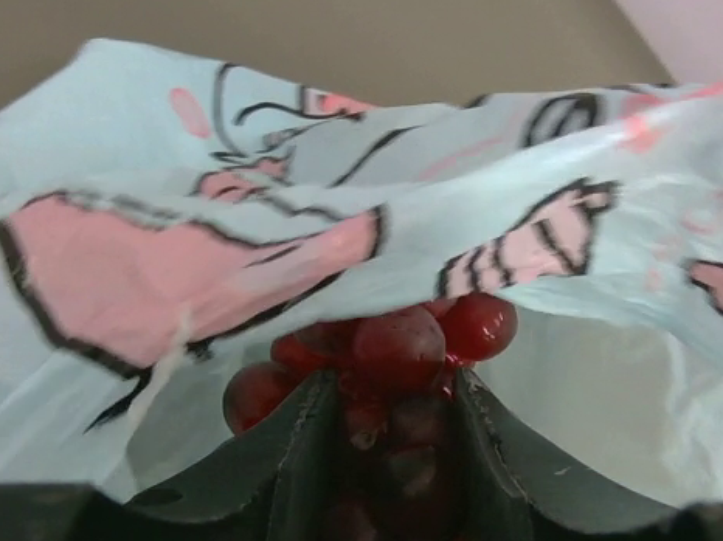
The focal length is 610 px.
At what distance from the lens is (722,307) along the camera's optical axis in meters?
0.153

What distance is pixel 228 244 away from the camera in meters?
0.133

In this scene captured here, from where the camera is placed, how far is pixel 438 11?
41.8 cm

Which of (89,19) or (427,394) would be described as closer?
(427,394)

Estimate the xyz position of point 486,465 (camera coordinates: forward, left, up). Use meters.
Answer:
(0.090, -0.019, -0.030)

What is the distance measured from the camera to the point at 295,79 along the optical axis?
1.137 feet

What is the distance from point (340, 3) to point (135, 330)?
0.992 ft

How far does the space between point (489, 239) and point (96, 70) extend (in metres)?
0.196

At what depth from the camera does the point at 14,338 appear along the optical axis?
0.467ft

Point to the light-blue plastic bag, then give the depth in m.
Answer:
(196, 244), 0.135 m

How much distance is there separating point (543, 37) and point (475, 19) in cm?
6.7

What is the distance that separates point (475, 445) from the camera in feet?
0.323

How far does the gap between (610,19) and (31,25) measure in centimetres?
44.3

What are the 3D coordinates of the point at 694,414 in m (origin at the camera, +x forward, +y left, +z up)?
(0.289, -0.166, -0.072)

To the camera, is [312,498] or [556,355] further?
[556,355]

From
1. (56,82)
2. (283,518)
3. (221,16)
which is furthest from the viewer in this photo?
(221,16)

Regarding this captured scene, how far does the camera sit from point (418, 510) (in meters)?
0.111

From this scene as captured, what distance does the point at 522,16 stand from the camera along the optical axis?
46.0cm
